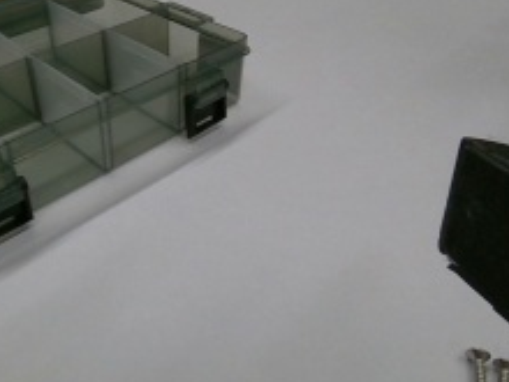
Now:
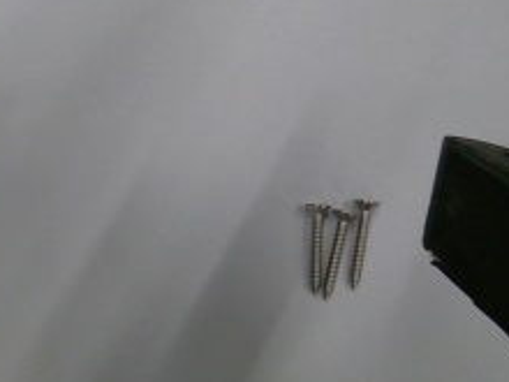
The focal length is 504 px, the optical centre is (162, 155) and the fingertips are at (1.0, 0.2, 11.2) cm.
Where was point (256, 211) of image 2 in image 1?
[410, 351]
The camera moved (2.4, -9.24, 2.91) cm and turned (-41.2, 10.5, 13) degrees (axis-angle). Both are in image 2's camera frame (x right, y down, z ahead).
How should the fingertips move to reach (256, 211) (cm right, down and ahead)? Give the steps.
Match in image 1: (410, 351)
Lens distortion: small
Without the rotation = (410, 351) rotated by (41.2, -10.5, -13) degrees = (300, -76)
Parallax in y = -76 − 211 = -287 px
Pixels from centre = -76 − 155 = -231 px
Depth = (focal length × move down − pixels from centre × move ahead) / parallax = (504 × (-9.24) − (-231) × 2.91) / (-287) = (-4656.96 − (-672.21)) / (-287) = -3984.75 / (-287) = 13.9 cm
Right of the camera = (x − centre x) × depth / focal length = (256 − 162) × 13.9 / 504 = 2.6 cm
Down from the camera = (y − centre y) × depth / focal length = (211 − 155) × 13.9 / 504 = 1.5 cm
Offset = (right, down, depth) − fingertips = (2.6, 1.5, 13.9) − (1.0, 0.2, 11.2) = (1.6, 1.3, 2.7) cm
Between the fingers? no
